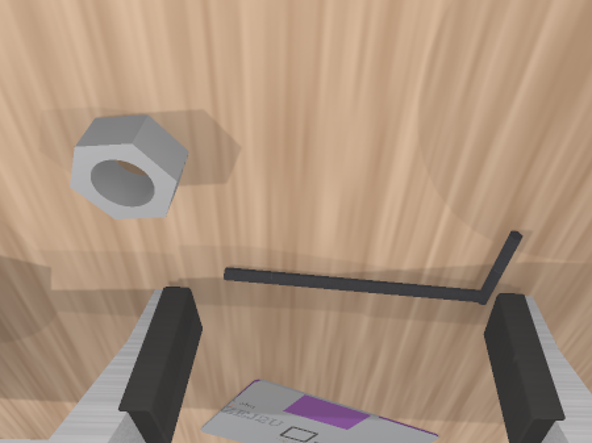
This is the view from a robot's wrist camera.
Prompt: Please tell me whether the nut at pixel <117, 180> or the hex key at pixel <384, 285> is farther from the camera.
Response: The hex key.

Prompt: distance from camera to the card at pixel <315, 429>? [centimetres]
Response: Roughly 20.2 centimetres.

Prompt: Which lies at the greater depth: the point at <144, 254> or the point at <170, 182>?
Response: The point at <144, 254>.

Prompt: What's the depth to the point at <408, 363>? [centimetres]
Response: Roughly 16.3 centimetres.

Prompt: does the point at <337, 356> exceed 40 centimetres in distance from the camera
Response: No.

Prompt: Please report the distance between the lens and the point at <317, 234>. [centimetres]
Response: Roughly 12.2 centimetres.

